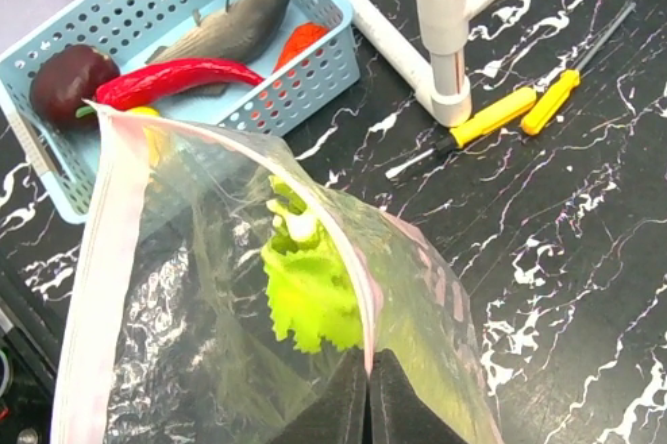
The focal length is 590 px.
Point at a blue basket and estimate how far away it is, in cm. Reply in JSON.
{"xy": [130, 15], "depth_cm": 57.6}
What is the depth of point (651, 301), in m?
0.45
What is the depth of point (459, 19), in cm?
38.4
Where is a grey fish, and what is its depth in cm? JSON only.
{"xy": [234, 33], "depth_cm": 54.9}
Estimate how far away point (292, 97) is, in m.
0.52
